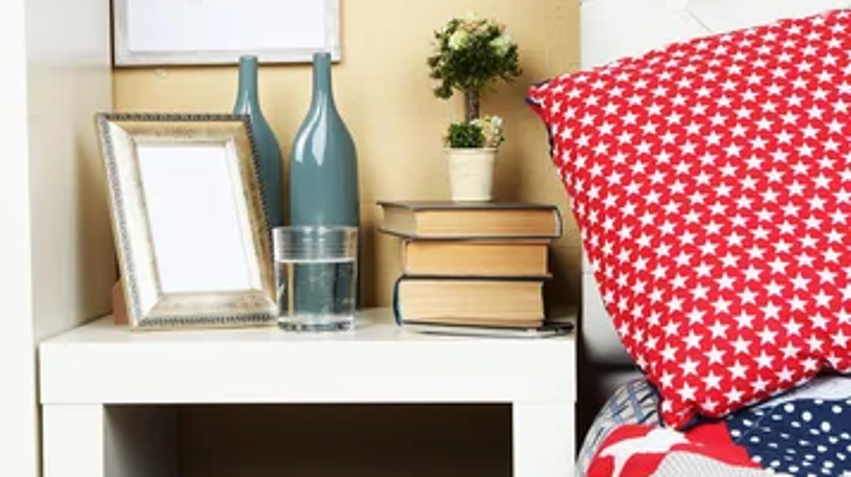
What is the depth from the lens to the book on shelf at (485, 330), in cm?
171.9
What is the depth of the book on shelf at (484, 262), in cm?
174.8
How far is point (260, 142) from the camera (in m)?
2.004
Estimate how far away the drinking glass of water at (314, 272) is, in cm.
177.1
